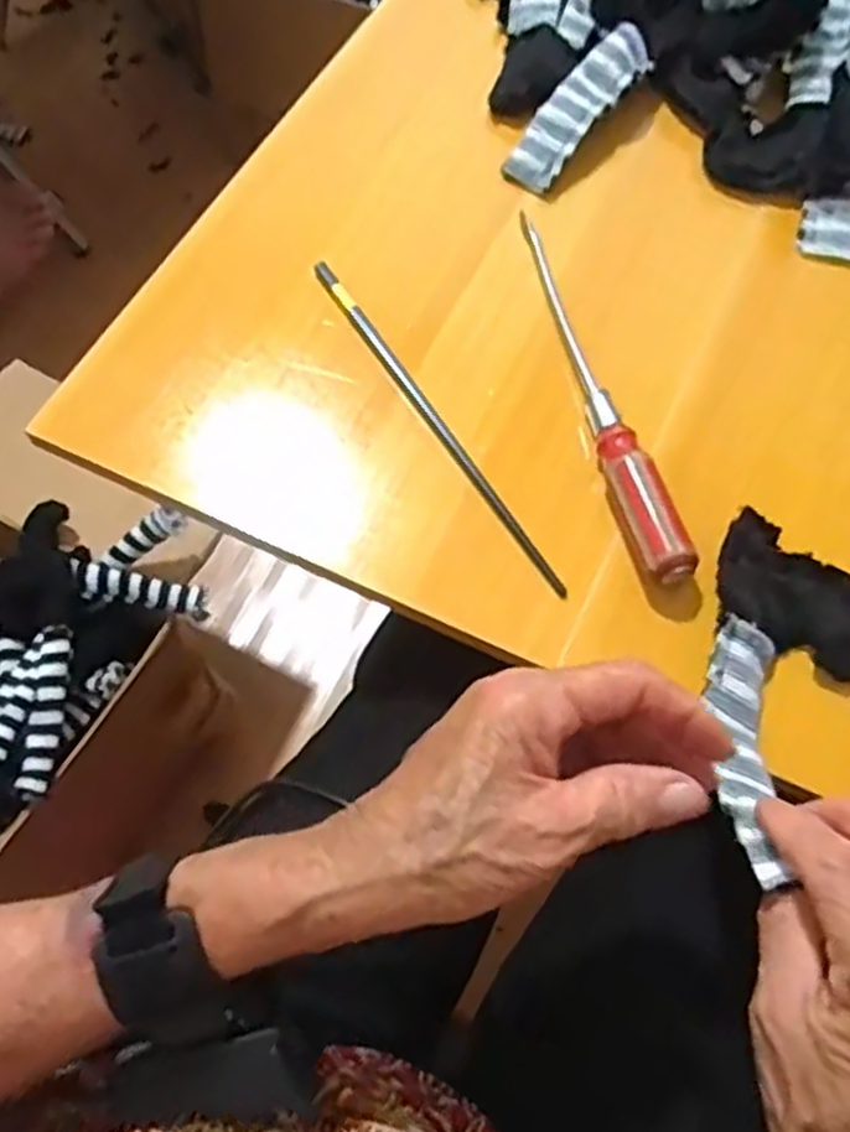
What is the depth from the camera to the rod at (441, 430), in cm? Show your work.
Edges: (315, 263), (566, 599)
Real span across the view ≈ 22.0 cm
Span in the image = √((566 − 315)² + (599 − 263)²) = 419 px
Focal length ≈ 870 px
Distance from the camera = focal length × real span / span in the image = 870 × 22.0 / 419 = 45.7 cm
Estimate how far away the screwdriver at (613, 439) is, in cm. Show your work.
Edges: (519, 213), (691, 576)
Real span across the view ≈ 20.9 cm
Span in the image = √((691 − 519)² + (576 − 213)²) = 402 px
Distance from the camera = focal length × real span / span in the image = 870 × 20.9 / 402 = 45.2 cm
